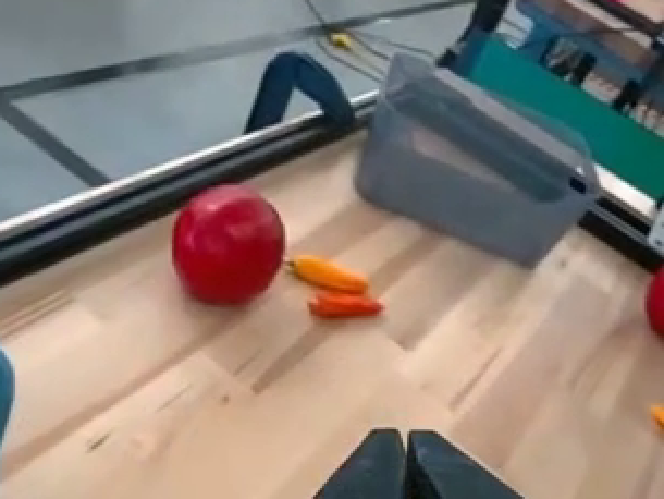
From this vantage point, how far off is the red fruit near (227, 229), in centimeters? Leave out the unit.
40.4
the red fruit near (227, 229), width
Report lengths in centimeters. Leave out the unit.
6.5
